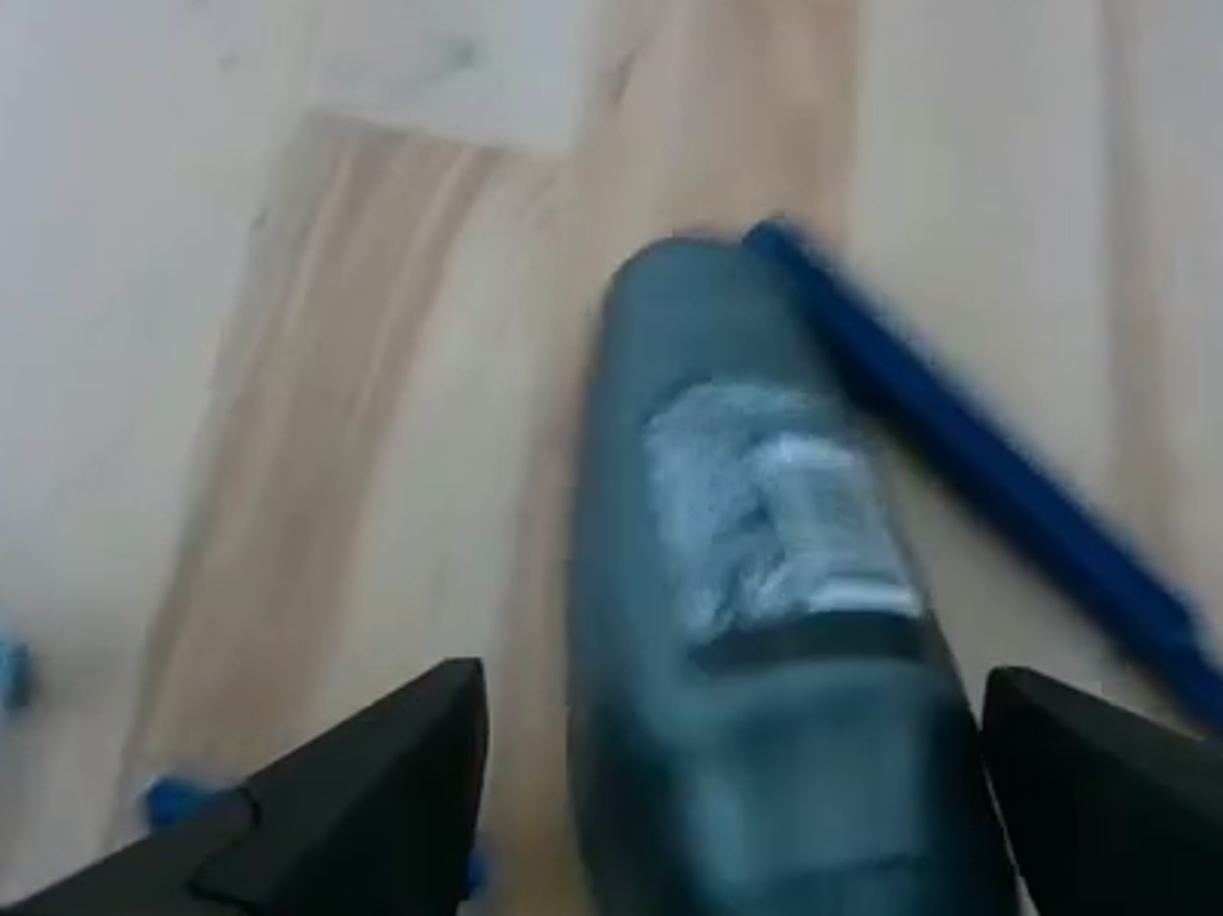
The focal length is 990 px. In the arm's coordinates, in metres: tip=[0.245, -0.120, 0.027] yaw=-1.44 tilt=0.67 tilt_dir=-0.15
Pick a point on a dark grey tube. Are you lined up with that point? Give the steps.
Dark grey tube: at (777, 677)
Going straight down, the gripper lands at: (738, 704)
Error right in the image ~ 0.000 m
Error up in the image ~ 0.001 m
Image right, in the arm's axes = (cos(yaw), sin(yaw)) = (cos(-1.44), sin(-1.44)) = (0.130, -0.991)
Image up, in the arm's axes = (-sin(yaw), cos(yaw)) = (0.991, 0.130)
Move = error right * image right + error up * image up = 0.000 * (0.130, -0.991) + 0.001 * (0.991, 0.130) = (0.001, 0.000) m
Target = tip + move = (0.245, -0.120) + (0.001, 0.000) = (0.246, -0.120) m
Distance to move = sqrt(0.001**2 + 0.000**2) = 0.001 m
Lined up (within 0.02 m)? 0.001 < 0.02, so yes
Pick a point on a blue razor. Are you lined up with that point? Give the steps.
Blue razor: at (1090, 552)
Going straight down, the gripper lands at: (738, 704)
Error right in the image ~ 0.057 m
Error up in the image ~ 0.024 m
Image right, in the arm's axes = (cos(yaw), sin(yaw)) = (cos(-1.44), sin(-1.44)) = (0.130, -0.991)
Image up, in the arm's axes = (-sin(yaw), cos(yaw)) = (0.991, 0.130)
Move = error right * image right + error up * image up = 0.057 * (0.130, -0.991) + 0.024 * (0.991, 0.130) = (0.031, -0.053) m
Target = tip + move = (0.245, -0.120) + (0.031, -0.053) = (0.276, -0.173) m
Distance to move = sqrt(0.031**2 + (-0.053)**2) = 0.061 m
Lined up (within 0.02 m)? 0.061 >= 0.02, so no
